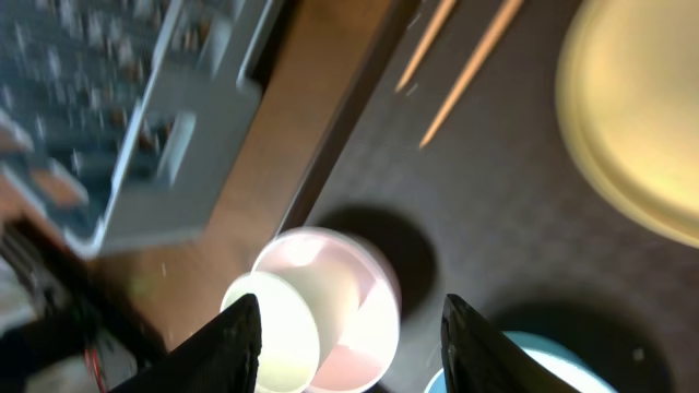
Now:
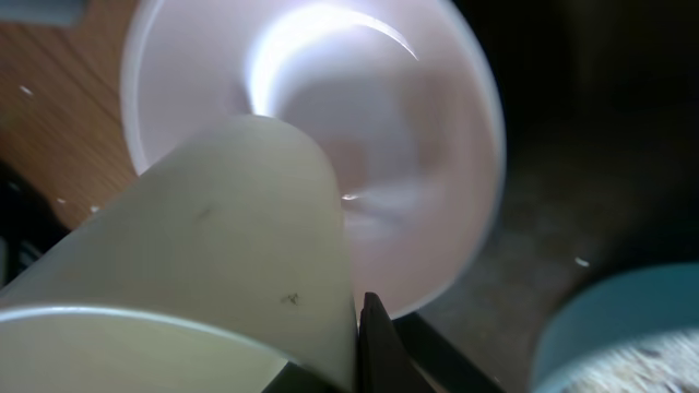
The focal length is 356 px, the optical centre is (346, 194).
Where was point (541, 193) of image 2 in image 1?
[426, 304]
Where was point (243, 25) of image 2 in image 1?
[280, 234]
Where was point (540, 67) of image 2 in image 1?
[409, 246]
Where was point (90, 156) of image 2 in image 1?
[194, 303]
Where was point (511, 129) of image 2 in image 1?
[405, 274]
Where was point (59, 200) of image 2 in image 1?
[169, 333]
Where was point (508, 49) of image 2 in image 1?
[394, 240]
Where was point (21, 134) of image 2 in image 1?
[154, 293]
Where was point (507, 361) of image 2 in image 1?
out of view
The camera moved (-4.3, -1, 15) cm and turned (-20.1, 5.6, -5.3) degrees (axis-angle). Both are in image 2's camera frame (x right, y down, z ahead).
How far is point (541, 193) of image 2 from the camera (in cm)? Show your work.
Same point in image 1: (426, 304)
Lens distortion: small
Corrected for the turn = (426, 304) rotated by (20.1, -5.6, 5.3) degrees = (383, 180)
Shift in x = 383 - 541 = -158 px
Pixels from centre = 383 - 346 = 37 px
Depth = (focal length * move right - pixels from centre * move ahead) / shift = (356 * (-4.3) - 37 * 15) / (-158) = (-1530.8 - 555) / (-158) = -2085.8 / (-158) = 13.2 cm
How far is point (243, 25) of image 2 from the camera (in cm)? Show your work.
Same point in image 1: (280, 234)
Lens distortion: small
Corrected for the turn = (280, 234) rotated by (20.1, -5.6, 5.3) degrees = (243, 98)
Shift in y = 98 - 25 = 73 px
Pixels from centre = 98 - 194 = -96 px
Depth = (focal length * move down - pixels from centre * move ahead) / shift = (356 * (-1) - (-96) * 15) / 73 = (-356 - (-1440)) / 73 = 1084 / 73 = 14.8 cm
